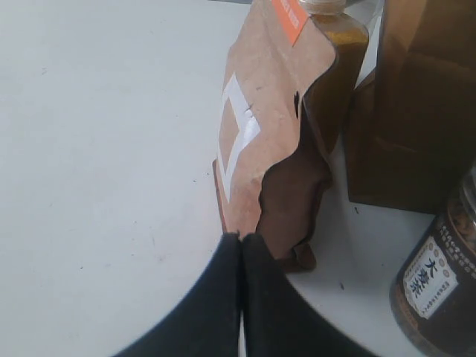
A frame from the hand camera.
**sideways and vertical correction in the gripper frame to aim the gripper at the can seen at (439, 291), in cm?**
The in-plane displacement from the gripper axis to the can seen at (439, 291) amounts to 10.9 cm right and 6.5 cm down.

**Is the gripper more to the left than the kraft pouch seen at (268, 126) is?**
Yes

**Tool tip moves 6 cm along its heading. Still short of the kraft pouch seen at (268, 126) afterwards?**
Yes

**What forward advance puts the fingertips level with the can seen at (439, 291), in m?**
Roughly 0.063 m.

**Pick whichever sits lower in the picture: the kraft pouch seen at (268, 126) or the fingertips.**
The fingertips are lower in the picture.

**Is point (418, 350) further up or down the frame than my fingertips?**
In the frame, point (418, 350) appears further down.

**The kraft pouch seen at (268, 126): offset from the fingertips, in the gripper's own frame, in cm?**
Move 1.4 cm right, 2.3 cm up and 8.0 cm forward.

